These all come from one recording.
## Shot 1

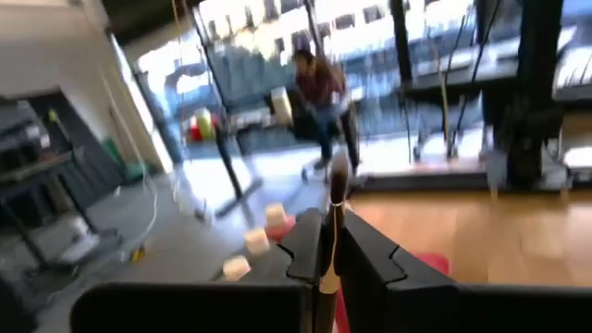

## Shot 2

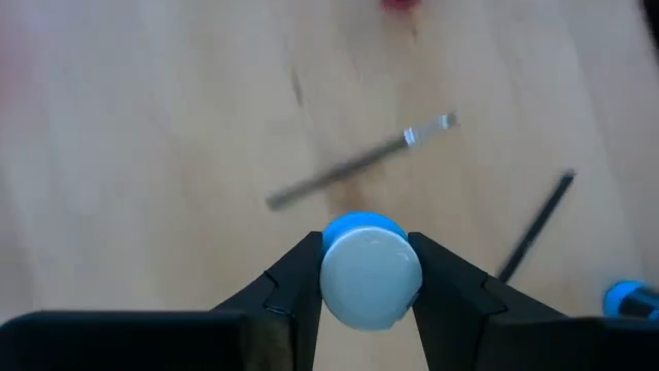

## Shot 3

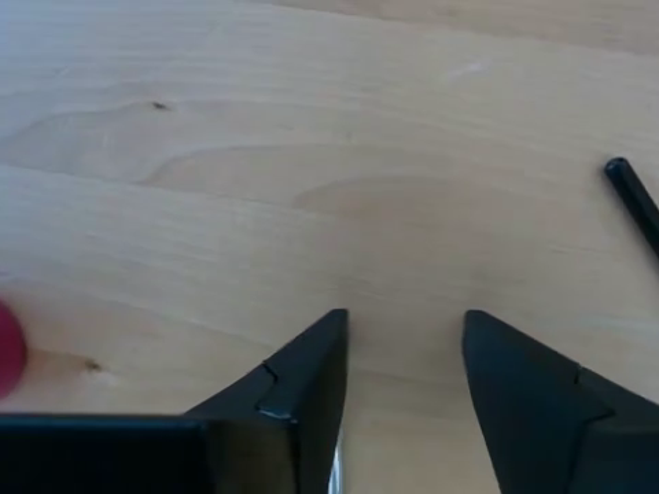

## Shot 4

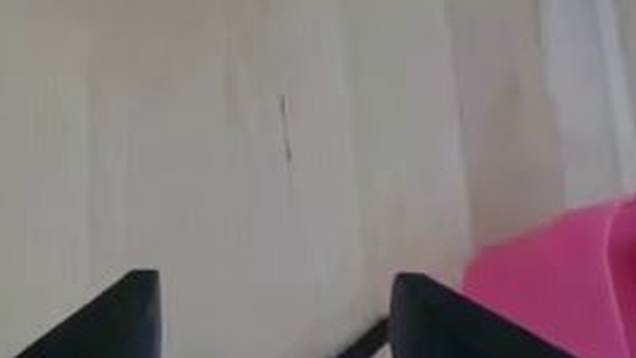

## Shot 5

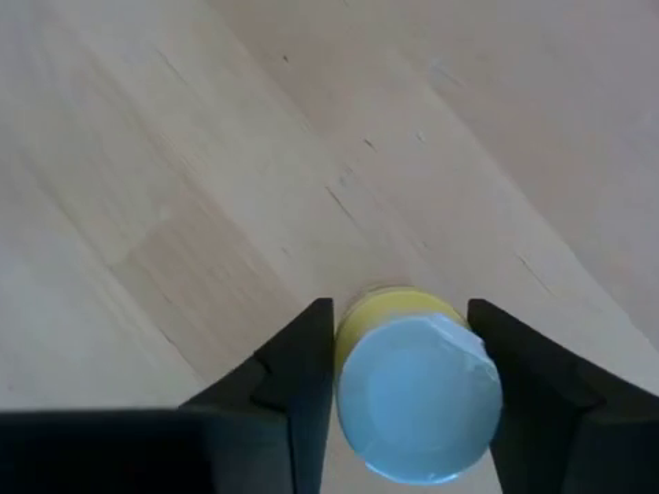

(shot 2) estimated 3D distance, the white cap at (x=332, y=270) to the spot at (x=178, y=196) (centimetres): 19
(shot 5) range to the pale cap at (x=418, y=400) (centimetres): 7
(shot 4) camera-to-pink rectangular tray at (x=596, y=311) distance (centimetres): 22
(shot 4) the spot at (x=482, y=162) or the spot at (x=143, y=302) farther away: spot at (x=482, y=162)
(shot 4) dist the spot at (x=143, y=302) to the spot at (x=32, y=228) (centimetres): 13
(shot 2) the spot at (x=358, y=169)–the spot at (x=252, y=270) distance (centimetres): 10
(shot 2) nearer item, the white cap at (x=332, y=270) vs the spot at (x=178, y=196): white cap at (x=332, y=270)
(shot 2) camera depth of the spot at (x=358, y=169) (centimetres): 23
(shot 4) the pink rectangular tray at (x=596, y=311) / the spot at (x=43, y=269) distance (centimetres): 15
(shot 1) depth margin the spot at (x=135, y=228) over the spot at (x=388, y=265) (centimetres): 307
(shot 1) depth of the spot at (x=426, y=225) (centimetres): 57
